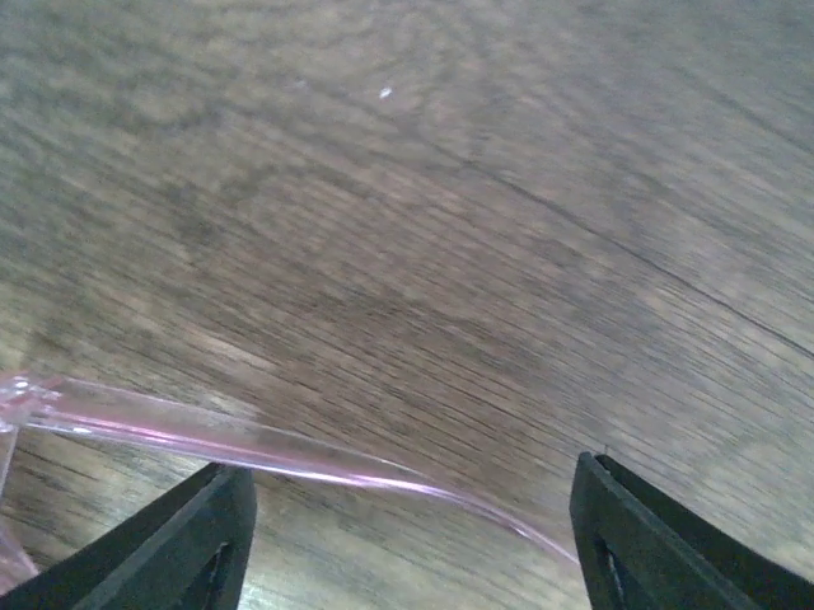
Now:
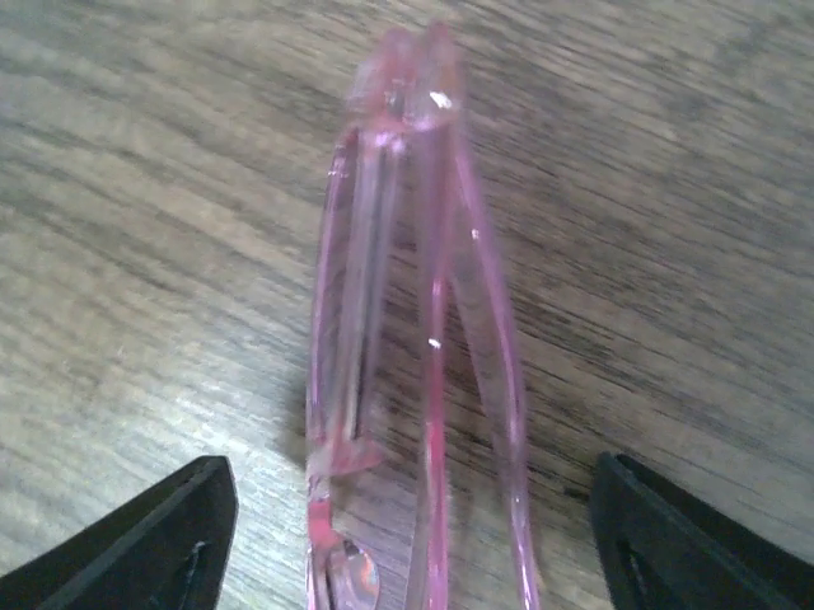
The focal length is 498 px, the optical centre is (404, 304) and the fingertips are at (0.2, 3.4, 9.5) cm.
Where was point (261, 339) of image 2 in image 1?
out of view
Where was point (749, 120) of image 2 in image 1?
[250, 248]
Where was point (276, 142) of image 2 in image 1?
out of view
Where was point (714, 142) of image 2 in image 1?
[221, 265]
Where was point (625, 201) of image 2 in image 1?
[147, 312]
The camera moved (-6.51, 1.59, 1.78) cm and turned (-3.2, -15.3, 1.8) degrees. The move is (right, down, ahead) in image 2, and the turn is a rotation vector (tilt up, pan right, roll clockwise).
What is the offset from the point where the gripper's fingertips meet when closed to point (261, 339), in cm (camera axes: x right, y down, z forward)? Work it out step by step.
Match in image 1: out of view, so can't triangulate
Depth ≈ 10.8 cm
Right of the camera = (x − centre x) × depth ÷ focal length = (261 − 404) × 10.8 ÷ 498 = -3.1 cm
Down from the camera = (y − centre y) × depth ÷ focal length = (339 − 304) × 10.8 ÷ 498 = 0.8 cm
From the fingertips = (right, down, depth) − fingertips = (-3.1, 0.8, 10.8) − (0.2, 3.4, 9.5) = (-3.3, -2.6, 1.3) cm
Between the fingers? no
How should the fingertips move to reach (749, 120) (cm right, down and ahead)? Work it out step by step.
Match in image 1: (250, 248)
Lens distortion: small
Corrected for the turn = (250, 248) rotated by (3.2, 15.3, -1.8) degrees = (385, 225)
Parallax in x = 385 − 749 = -364 px
Pixels from centre = 385 − 404 = -19 px
Depth = (focal length × move right − pixels from centre × move ahead) ÷ parallax = (498 × (-6.51) − (-19) × 1.78) ÷ (-364) = (-3241.98 − (-33.82)) ÷ (-364) = -3208.16 ÷ (-364) = 8.8 cm
Right of the camera = (x − centre x) × depth ÷ focal length = (749 − 404) × 8.8 ÷ 498 = 6.1 cm
Down from the camera = (y − centre y) × depth ÷ focal length = (120 − 304) × 8.8 ÷ 498 = -3.3 cm
From the fingertips = (right, down, depth) − fingertips = (6.1, -3.3, 8.8) − (0.2, 3.4, 9.5) = (5.9, -6.7, -0.7) cm
Between the fingers? no
